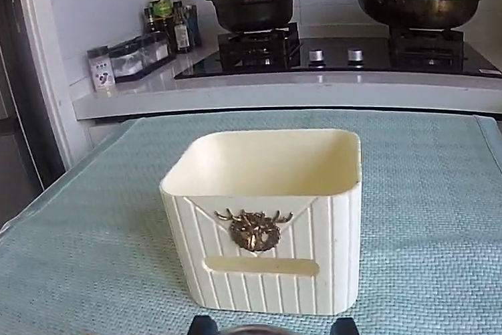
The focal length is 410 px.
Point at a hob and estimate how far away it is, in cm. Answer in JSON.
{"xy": [339, 60], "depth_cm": 87.5}
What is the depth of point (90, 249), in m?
0.48
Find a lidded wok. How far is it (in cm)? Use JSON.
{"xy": [416, 3], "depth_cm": 77.6}
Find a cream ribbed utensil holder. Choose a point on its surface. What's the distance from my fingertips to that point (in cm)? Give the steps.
Where the fingertips would meet: at (275, 331), depth ≈ 12.9 cm
Cream ribbed utensil holder: at (272, 217), depth ≈ 30.4 cm
Forward = object depth - fingertip depth = 30.4 - 12.9 = 17.5 cm
Right of the fingertips ≈ -0.1 cm
Down from the fingertips ≈ -3.7 cm
Total distance = √(forward² + right² + down²) = √(17.5² + (-0.1)² + (-3.7)²) = 17.9 cm
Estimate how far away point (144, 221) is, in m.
0.52
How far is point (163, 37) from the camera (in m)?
1.11
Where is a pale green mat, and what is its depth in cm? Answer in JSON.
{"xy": [446, 237], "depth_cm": 43.0}
